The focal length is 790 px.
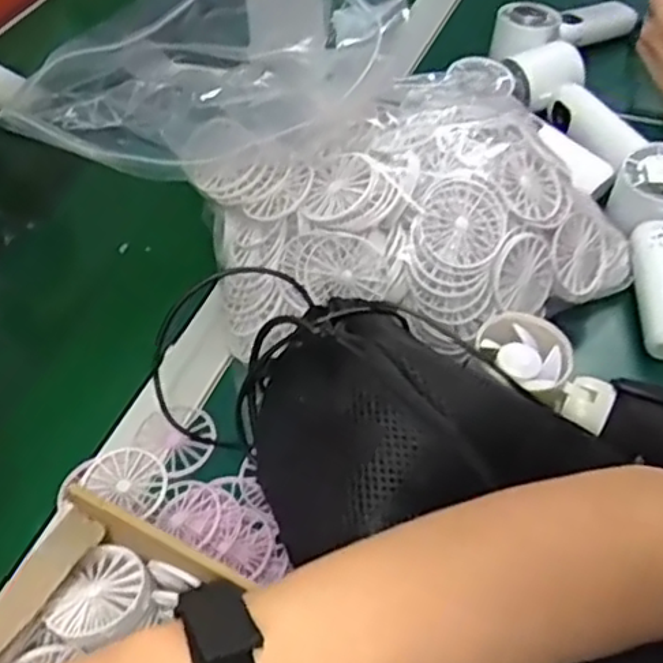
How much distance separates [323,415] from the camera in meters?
0.415

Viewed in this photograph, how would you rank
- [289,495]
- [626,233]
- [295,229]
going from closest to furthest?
1. [289,495]
2. [295,229]
3. [626,233]

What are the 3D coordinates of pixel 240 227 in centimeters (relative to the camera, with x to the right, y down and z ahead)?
(-5.9, -6.8, 50.7)

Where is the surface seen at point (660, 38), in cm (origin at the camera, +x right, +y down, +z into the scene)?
(26.1, -23.4, 64.3)

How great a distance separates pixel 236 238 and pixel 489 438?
0.714 ft

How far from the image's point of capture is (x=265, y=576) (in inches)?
16.39

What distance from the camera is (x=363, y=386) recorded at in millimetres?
395

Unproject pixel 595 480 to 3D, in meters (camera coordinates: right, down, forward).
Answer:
(0.111, 0.063, 0.349)

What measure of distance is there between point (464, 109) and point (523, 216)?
8.6 cm

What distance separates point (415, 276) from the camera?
18.01 inches

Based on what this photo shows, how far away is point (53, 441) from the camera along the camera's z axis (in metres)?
0.593

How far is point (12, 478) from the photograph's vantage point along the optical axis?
594 mm

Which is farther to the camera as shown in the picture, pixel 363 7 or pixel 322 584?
pixel 363 7

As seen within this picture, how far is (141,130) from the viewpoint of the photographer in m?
0.545

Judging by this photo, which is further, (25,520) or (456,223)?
(25,520)

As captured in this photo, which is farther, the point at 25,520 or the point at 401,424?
the point at 25,520

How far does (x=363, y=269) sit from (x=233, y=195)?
102mm

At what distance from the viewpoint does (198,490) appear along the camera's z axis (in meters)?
0.457

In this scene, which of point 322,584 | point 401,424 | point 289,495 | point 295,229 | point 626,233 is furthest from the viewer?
point 626,233

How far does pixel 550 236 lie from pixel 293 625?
29.3 centimetres

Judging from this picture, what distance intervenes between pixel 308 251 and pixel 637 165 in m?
0.243

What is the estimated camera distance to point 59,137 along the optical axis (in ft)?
1.524

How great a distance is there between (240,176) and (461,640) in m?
0.314
